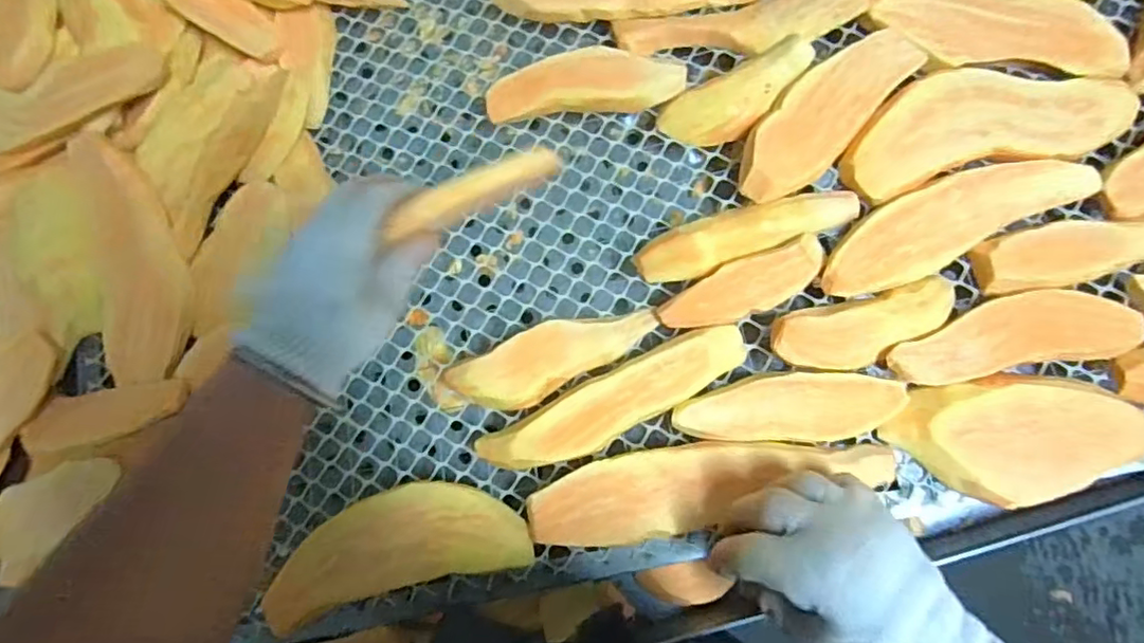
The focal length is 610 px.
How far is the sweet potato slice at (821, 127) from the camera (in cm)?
44.9
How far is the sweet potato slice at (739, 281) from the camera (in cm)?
44.4
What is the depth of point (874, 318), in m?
0.424
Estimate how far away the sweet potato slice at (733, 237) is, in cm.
45.7
